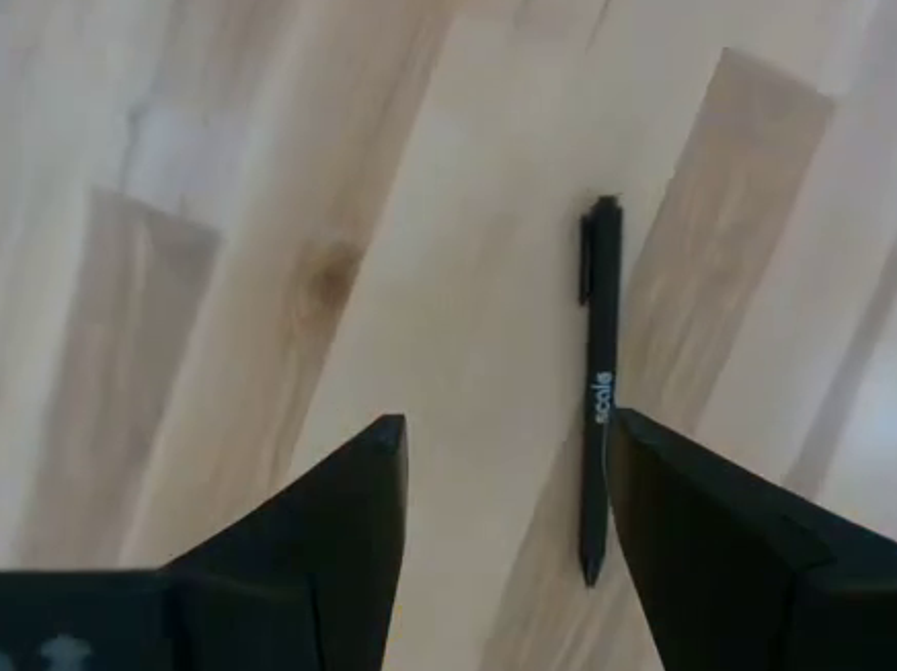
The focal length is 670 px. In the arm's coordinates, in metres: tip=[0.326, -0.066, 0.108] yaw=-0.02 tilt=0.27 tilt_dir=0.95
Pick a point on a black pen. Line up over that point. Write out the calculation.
Black pen: at (602, 222)
Where the gripper would land: (418, 340)
Error right in the image ≈ 0.061 m
Error up in the image ≈ 0.039 m
Image right, in the arm's axes = (cos(yaw), sin(yaw)) = (cos(-0.02), sin(-0.02)) = (1.000, -0.020)
Image up, in the arm's axes = (-sin(yaw), cos(yaw)) = (0.020, 1.000)
Move = error right * image right + error up * image up = 0.061 * (1.000, -0.020) + 0.039 * (0.020, 1.000) = (0.062, 0.038) m
Target = tip + move = (0.326, -0.066) + (0.062, 0.038) = (0.388, -0.028) m
Distance to move = sqrt(0.062^2 + 0.038^2) = 0.073 m
Lined up already (within 0.02 m)? 0.073 >= 0.02, so no
